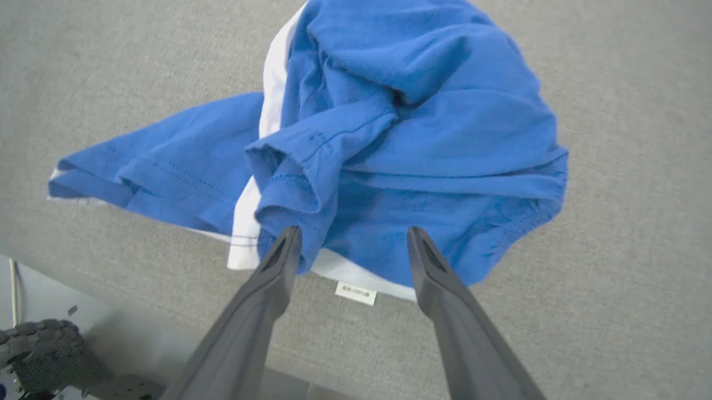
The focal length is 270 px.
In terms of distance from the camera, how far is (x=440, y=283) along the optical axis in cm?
8.1

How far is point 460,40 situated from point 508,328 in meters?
0.169

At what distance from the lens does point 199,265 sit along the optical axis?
188 millimetres

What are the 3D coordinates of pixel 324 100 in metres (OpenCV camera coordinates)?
(-0.017, -0.056, 0.156)

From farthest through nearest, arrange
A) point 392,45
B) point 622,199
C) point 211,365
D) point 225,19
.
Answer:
point 225,19, point 622,199, point 392,45, point 211,365

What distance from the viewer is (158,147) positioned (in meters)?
0.152

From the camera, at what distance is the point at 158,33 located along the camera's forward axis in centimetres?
21.9

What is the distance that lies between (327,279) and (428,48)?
0.482ft

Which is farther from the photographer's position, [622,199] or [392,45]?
[622,199]

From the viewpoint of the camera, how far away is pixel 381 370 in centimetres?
17.2

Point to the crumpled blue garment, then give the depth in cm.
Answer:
[434,128], 13.4 cm

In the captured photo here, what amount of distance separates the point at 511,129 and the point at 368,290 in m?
0.125

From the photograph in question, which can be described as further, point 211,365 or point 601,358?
point 601,358

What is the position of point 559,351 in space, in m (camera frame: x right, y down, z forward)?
(0.129, 0.097, 0.166)

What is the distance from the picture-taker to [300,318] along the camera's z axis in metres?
0.180

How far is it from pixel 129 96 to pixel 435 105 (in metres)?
0.227

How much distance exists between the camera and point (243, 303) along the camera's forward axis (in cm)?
7.6

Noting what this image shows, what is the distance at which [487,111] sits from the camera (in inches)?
4.96
